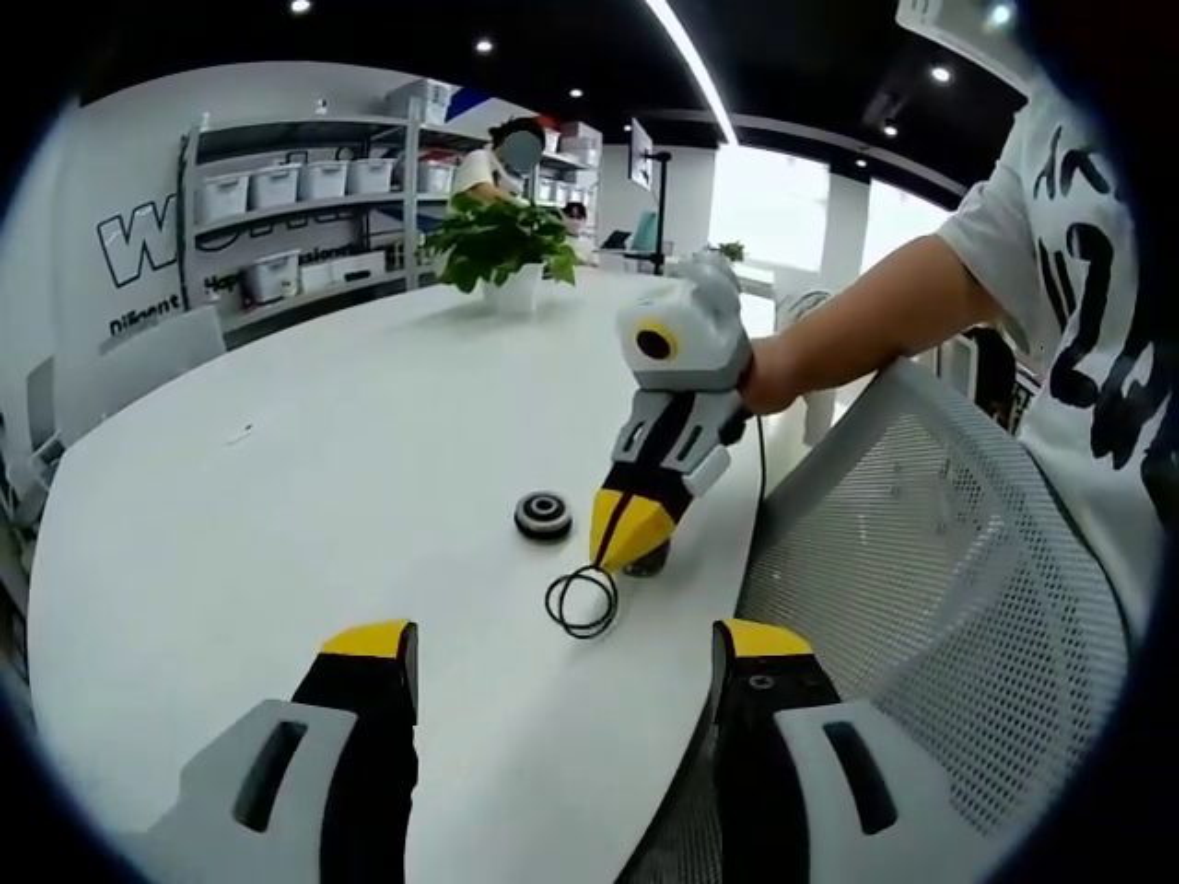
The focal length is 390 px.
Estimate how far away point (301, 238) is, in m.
1.796
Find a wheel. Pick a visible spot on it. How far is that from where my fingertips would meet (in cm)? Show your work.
Where the fingertips would meet: at (596, 633), depth: about 11.6 cm
Wheel: at (542, 518), depth: about 27.9 cm
Ahead = object depth - fingertip depth = 27.9 - 11.6 = 16.3 cm
Right of the fingertips: about -3.4 cm
Down from the fingertips: about -1.0 cm
Straight-line distance = sqrt(ahead^2 + right^2 + down^2) = sqrt(16.3^2 + (-3.4)^2 + (-1.0)^2) = 16.7 cm
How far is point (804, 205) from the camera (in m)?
3.808
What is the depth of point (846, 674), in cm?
16.7
